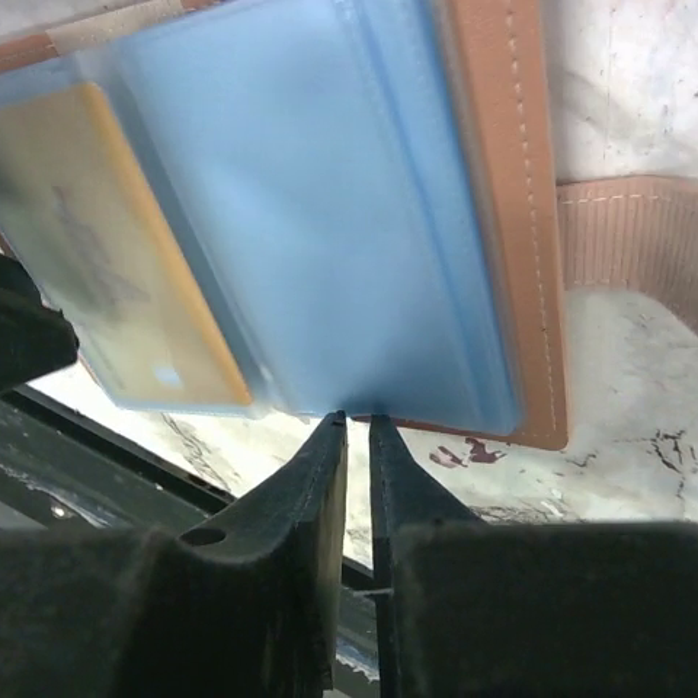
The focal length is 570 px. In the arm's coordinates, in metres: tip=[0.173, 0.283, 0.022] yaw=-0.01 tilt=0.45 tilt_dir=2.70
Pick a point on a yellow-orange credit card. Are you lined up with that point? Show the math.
Yellow-orange credit card: pixel (51, 167)
Spot straight below the gripper: (359, 427)
Gap right in the image ≈ -0.073 m
Gap up in the image ≈ 0.062 m
Image right, in the arm's axes = (cos(yaw), sin(yaw)) = (cos(-0.01), sin(-0.01)) = (1.000, -0.010)
Image up, in the arm's axes = (-sin(yaw), cos(yaw)) = (0.010, 1.000)
Move = gap right * image right + gap up * image up = -0.073 * (1.000, -0.010) + 0.062 * (0.010, 1.000) = (-0.072, 0.063) m
New position = tip + move = (0.173, 0.283) + (-0.072, 0.063) = (0.101, 0.346) m
Length of the move = sqrt((-0.072)^2 + 0.063^2) = 0.096 m
Lined up (within 0.02 m)? 0.096 >= 0.02, so no
